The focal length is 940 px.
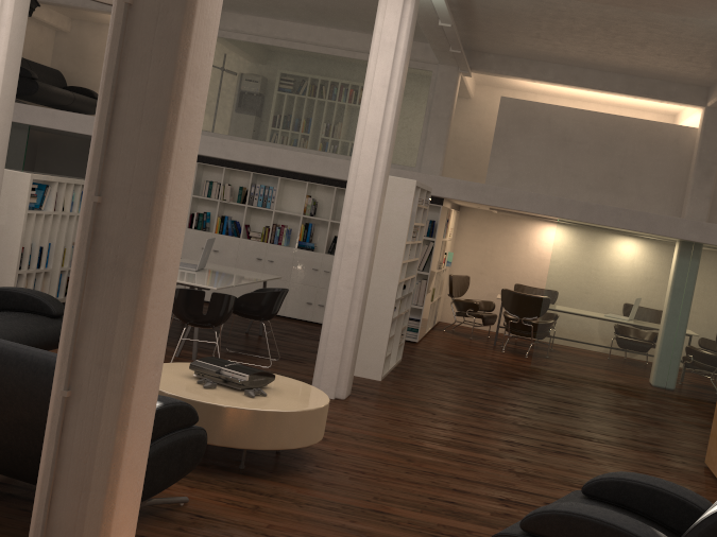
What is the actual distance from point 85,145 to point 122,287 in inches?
739

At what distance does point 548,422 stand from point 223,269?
5.49m

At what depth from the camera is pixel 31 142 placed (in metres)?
22.3

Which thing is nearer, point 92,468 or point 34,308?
point 92,468

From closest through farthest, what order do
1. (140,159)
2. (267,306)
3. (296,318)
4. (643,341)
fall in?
(140,159), (267,306), (643,341), (296,318)

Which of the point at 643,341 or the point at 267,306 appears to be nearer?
the point at 267,306

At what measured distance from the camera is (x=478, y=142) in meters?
20.7

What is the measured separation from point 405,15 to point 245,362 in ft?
15.8

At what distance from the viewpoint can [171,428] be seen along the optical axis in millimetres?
6106

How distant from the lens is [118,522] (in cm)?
474

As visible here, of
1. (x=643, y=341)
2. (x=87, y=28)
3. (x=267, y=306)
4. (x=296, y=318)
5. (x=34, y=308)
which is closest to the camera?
(x=34, y=308)

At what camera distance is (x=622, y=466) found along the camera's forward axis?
32.6ft

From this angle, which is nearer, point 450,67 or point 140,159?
point 140,159

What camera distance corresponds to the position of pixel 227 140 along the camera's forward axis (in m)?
16.7

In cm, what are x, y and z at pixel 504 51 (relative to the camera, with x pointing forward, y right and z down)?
(1631, 254, -379)

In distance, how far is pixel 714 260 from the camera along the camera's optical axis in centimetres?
1570

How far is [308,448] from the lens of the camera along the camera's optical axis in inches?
338

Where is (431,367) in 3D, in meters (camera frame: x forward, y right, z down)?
(14.35, 1.12, 1.52)

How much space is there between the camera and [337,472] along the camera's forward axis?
7962mm

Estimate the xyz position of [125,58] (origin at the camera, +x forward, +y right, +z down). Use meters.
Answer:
(4.53, -1.10, -0.99)

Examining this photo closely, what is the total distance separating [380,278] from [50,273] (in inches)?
184

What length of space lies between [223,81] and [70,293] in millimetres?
13718

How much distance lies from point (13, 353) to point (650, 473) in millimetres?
6872
